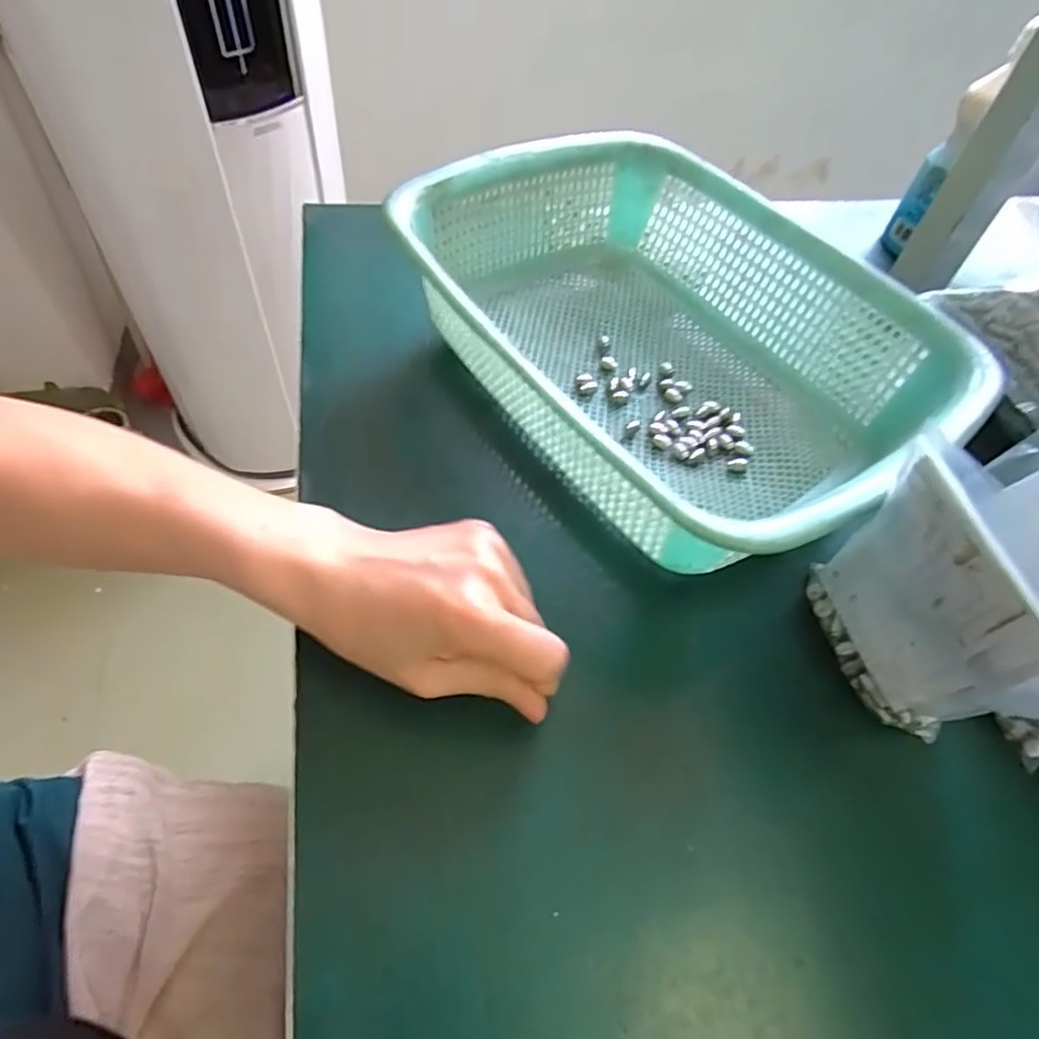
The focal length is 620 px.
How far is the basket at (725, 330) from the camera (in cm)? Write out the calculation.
Opposite edges: (484, 153), (877, 506)
Actual size ≈ 30.3 cm
Apparent size = √((877 - 484)² + (506 - 153)²) = 528 px
Depth = focal length · actual size / apparent size = 620 · 30.3 / 528 = 35.6 cm
